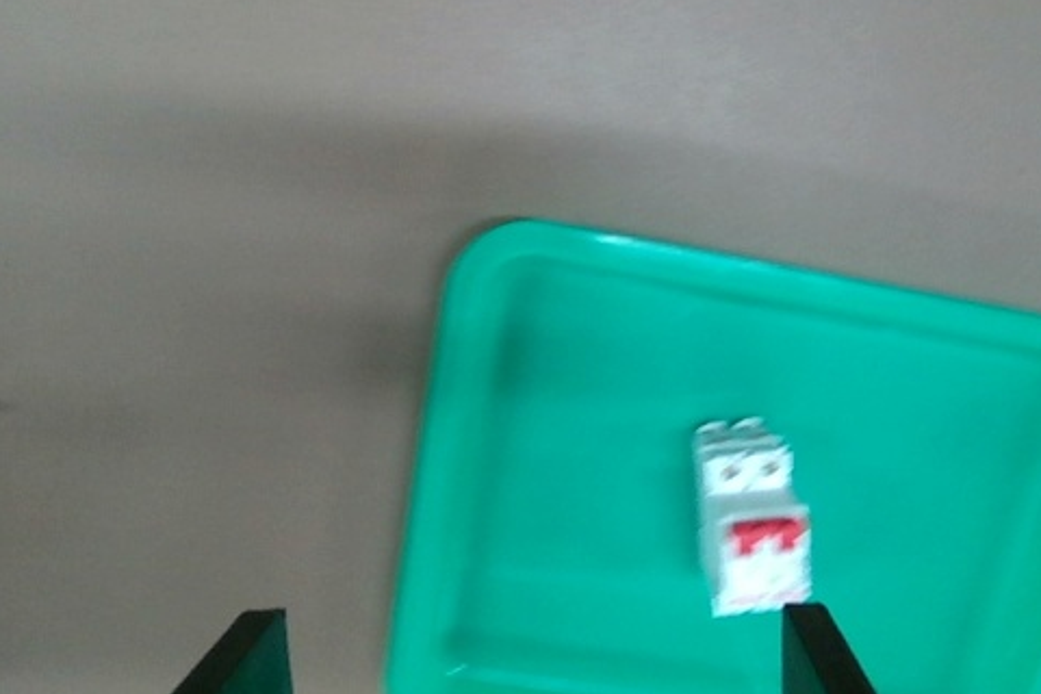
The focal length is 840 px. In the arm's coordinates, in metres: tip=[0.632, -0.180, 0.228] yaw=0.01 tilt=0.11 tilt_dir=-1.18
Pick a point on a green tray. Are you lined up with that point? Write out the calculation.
Green tray: pixel (968, 437)
Spot straight below the gripper: (541, 337)
Offset right in the image ≈ 0.207 m
Offset up in the image ≈ -0.055 m
Image right, in the arm's axes = (cos(yaw), sin(yaw)) = (cos(0.01), sin(0.01)) = (1.000, 0.010)
Image up, in the arm's axes = (-sin(yaw), cos(yaw)) = (-0.010, 1.000)
Move = offset right × image right + offset up × image up = 0.207 × (1.000, 0.010) + (-0.055) × (-0.010, 1.000) = (0.208, -0.053) m
New position = tip + move = (0.632, -0.180) + (0.208, -0.053) = (0.840, -0.233) m
Distance to move = √(0.208² + (-0.053)²) = 0.215 m
Lined up (within 0.02 m)? 0.215 ≥ 0.02, so no
